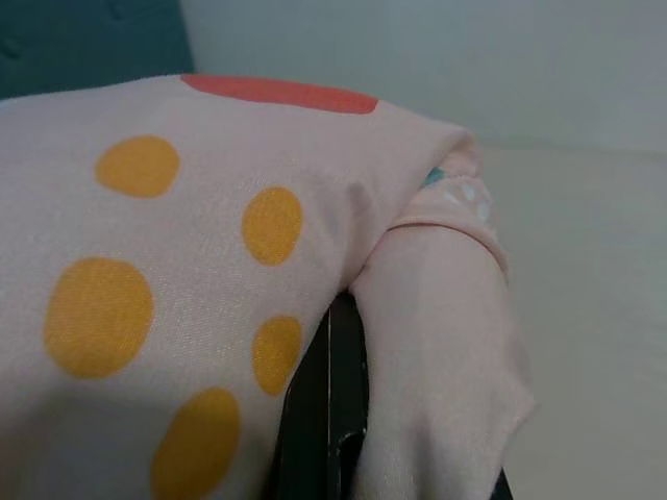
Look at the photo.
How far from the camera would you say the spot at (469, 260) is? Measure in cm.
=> 9.3 cm.
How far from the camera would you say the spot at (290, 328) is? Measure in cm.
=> 6.9 cm.
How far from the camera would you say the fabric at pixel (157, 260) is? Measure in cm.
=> 6.1 cm.
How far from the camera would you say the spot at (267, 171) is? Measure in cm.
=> 7.3 cm.
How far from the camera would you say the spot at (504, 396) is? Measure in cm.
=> 6.8 cm.
